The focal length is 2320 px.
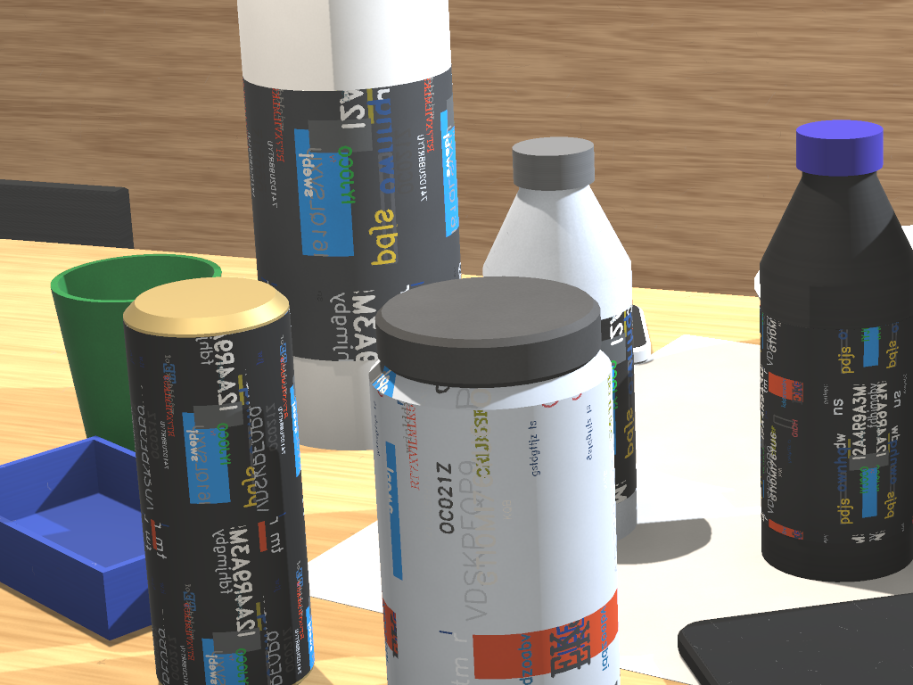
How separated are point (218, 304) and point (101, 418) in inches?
9.06

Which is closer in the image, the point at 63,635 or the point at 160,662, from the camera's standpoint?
the point at 160,662

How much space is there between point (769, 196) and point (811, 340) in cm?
258.4

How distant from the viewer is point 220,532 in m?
0.737

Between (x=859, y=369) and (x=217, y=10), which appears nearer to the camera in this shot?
(x=859, y=369)

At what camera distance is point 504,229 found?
2.810 feet

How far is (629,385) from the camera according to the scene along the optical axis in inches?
34.16

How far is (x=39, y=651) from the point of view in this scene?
80.9cm

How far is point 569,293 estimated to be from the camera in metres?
0.710

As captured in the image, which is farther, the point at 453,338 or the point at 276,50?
the point at 276,50

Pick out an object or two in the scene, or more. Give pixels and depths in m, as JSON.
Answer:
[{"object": "jar", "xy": [496, 485], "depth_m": 0.680}]

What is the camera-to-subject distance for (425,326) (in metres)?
0.685

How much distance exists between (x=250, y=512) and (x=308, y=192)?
24.4 cm

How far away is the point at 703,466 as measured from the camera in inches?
37.28

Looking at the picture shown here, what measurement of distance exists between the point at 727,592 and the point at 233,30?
2.865m

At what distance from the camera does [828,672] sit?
74.7cm

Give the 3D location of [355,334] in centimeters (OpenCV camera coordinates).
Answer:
(-4.2, -0.3, 96.8)

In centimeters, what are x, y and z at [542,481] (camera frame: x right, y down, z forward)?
(2.5, 4.1, 68.3)
